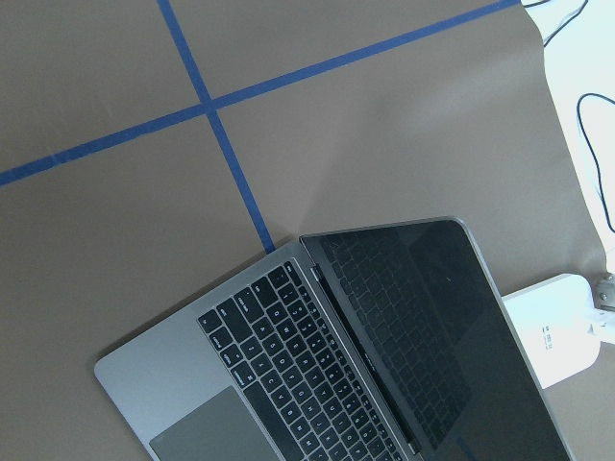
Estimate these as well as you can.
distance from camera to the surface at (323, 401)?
Around 17.4 in.

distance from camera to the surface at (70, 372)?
Around 14.8 in.

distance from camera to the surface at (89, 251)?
Around 15.0 in.

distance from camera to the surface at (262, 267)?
Around 16.7 in.

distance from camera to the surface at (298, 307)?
Around 17.1 in.

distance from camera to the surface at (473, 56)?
Around 19.9 in.

